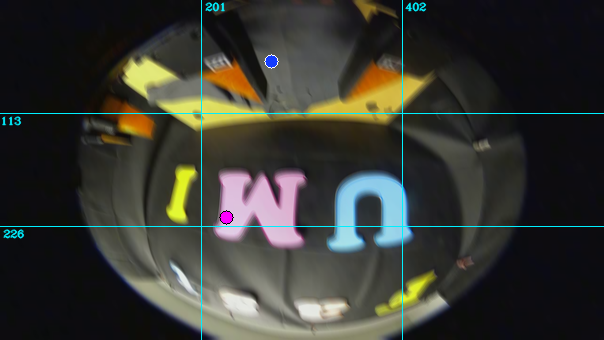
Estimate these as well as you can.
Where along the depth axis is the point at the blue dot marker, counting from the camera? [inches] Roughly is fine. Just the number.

13

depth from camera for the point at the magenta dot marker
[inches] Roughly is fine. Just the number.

19

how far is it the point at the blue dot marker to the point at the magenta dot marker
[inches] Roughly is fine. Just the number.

24

